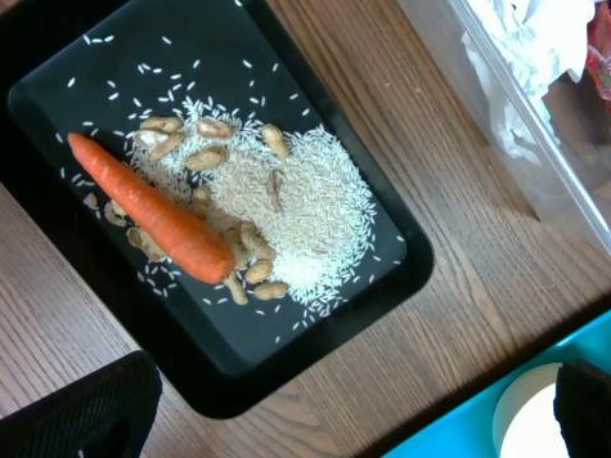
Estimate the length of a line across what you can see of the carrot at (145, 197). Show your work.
Actual span: about 12.8 cm
Edge pixels: (84, 136), (224, 276)
Span in the image = sqrt((224 - 84)^2 + (276 - 136)^2) = 198 px
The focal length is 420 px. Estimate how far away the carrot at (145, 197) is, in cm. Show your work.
Distance = focal length * actual span / span in the image = 420 * 12.8 / 198 = 27.2 cm
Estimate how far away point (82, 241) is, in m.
0.272
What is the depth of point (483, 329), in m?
0.317
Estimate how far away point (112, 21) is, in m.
0.268
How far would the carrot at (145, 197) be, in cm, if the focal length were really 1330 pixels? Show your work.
Distance = focal length * actual span / span in the image = 1330 * 12.8 / 198 = 86.0 cm
